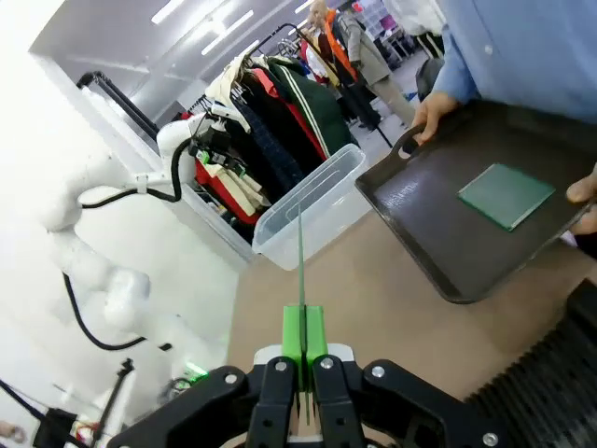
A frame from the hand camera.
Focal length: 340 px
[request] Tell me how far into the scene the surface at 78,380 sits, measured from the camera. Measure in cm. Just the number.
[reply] 225.1
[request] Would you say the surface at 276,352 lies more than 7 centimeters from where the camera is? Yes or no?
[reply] yes
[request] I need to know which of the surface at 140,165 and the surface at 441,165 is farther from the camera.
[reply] surface at 140,165
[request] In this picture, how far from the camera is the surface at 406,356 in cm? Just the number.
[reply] 38.0
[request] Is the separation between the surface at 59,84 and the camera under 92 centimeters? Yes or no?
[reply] no
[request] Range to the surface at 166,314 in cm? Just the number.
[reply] 91.3
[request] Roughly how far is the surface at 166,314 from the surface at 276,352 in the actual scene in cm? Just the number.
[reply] 90.0
